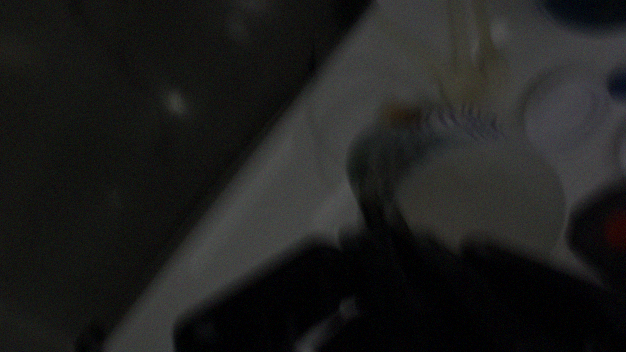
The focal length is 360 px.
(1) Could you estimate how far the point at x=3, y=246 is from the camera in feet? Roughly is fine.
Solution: 5
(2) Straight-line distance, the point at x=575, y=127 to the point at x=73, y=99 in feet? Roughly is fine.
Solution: 5
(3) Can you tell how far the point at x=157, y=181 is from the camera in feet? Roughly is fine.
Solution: 5
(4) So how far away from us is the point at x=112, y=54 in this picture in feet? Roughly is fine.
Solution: 4
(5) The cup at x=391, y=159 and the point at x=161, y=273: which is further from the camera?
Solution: point at x=161, y=273
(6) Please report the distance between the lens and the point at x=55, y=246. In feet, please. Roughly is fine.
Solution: 5
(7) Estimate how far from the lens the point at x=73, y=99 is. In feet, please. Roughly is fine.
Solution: 4
